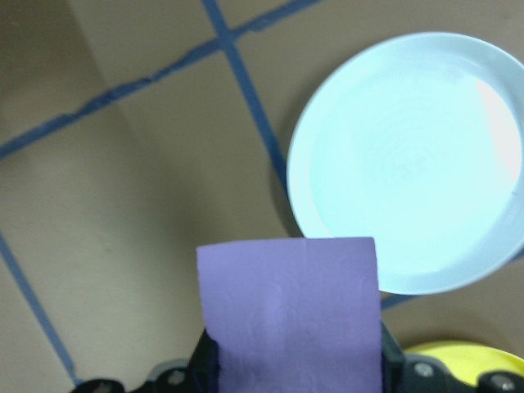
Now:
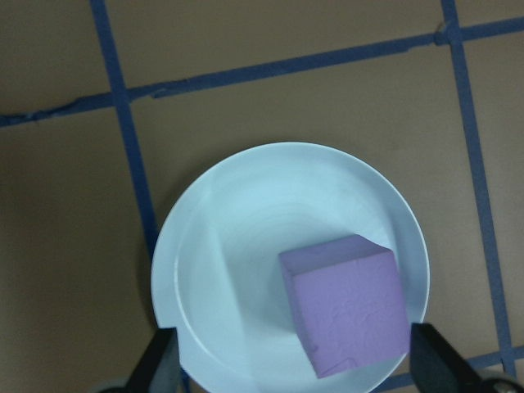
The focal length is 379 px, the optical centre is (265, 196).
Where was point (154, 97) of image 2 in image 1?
[255, 29]
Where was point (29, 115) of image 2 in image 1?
[151, 77]
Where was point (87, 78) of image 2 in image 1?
[192, 28]
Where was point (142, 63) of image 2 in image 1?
[239, 1]
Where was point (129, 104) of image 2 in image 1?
[234, 43]
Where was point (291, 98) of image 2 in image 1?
out of view
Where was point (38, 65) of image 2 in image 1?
[147, 28]
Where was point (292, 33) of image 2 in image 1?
out of view
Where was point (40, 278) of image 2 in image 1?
[194, 217]
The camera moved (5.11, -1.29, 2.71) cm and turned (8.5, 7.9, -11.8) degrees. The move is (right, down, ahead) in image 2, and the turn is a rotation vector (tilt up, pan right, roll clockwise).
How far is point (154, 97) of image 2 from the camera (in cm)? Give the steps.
Same point in image 1: (255, 29)
Lens distortion: small
With the camera's turn undone = (255, 29) rotated by (-8.5, -7.9, 11.8) degrees = (232, 87)
Shift in x = 232 - 154 = 78 px
Pixels from centre = 232 - 265 = -33 px
Depth = (focal length * move right - pixels from centre * move ahead) / shift = (379 * 5.11 - (-33) * 2.71) / 78 = (1936.69 - (-89.43)) / 78 = 2026.12 / 78 = 26.0 cm
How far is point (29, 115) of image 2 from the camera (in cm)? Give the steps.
Same point in image 1: (151, 77)
Lens distortion: small
With the camera's turn undone = (151, 77) rotated by (-8.5, -7.9, 11.8) degrees = (119, 106)
Shift in x = 119 - 29 = 90 px
Pixels from centre = 119 - 265 = -146 px
Depth = (focal length * move right - pixels from centre * move ahead) / shift = (379 * 5.11 - (-146) * 2.71) / 90 = (1936.69 - (-395.66)) / 90 = 2332.35 / 90 = 25.9 cm
